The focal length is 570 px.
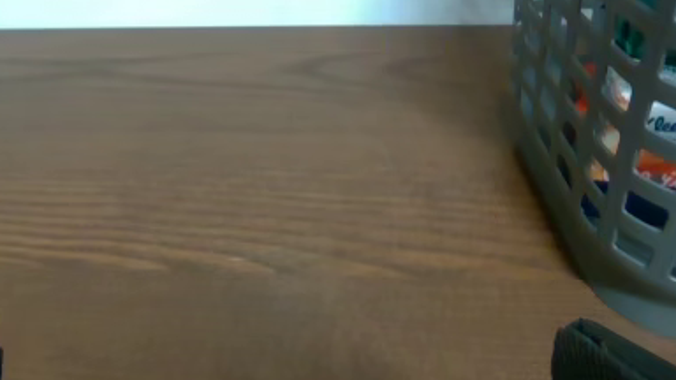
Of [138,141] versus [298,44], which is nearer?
[138,141]

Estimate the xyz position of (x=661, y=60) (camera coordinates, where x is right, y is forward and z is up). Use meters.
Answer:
(0.120, 0.224, 0.049)

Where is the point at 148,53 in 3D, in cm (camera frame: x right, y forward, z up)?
(-18.7, 54.1, 13.5)

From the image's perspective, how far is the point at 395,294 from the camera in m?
0.317

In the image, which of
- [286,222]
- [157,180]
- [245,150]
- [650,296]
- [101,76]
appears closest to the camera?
[650,296]

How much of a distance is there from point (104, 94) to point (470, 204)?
0.321m

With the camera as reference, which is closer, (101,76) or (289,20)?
(101,76)

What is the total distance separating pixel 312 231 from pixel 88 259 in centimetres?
13.4

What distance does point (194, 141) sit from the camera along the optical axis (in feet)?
1.396

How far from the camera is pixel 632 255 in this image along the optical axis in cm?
28.4

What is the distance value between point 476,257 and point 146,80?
1.074ft

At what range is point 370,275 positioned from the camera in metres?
0.328

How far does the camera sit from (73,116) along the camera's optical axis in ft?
1.470

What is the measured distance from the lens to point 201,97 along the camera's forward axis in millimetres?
478

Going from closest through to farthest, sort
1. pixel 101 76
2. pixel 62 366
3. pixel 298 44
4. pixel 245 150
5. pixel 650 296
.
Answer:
1. pixel 62 366
2. pixel 650 296
3. pixel 245 150
4. pixel 101 76
5. pixel 298 44

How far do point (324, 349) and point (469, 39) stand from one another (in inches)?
15.44

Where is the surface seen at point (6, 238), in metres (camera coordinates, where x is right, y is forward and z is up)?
(-0.207, 0.338, -0.031)

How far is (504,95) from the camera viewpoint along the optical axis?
19.35 inches

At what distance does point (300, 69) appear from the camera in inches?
20.59

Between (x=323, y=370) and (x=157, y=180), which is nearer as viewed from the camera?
(x=323, y=370)

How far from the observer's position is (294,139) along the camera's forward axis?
1.415ft

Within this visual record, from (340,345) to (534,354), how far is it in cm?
9.2

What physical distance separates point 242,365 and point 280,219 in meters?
0.106
